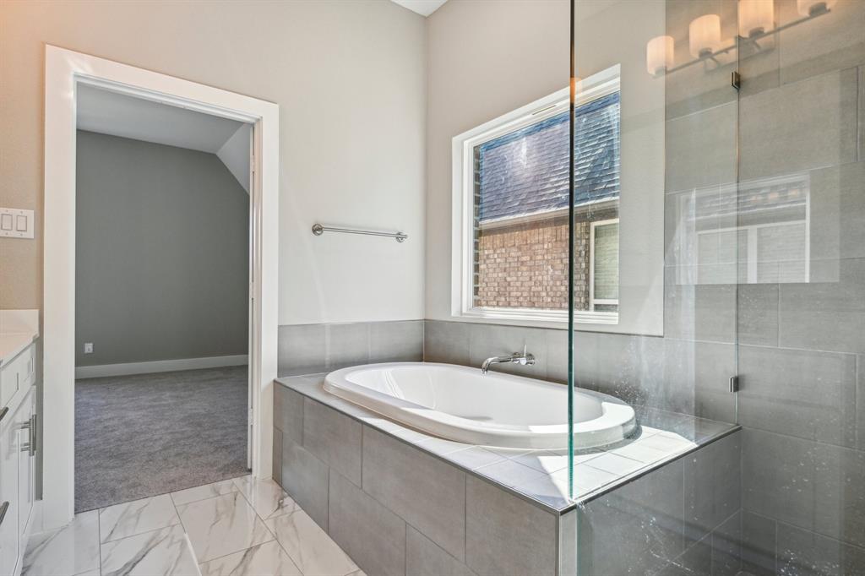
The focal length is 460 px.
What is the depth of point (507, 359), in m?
2.393
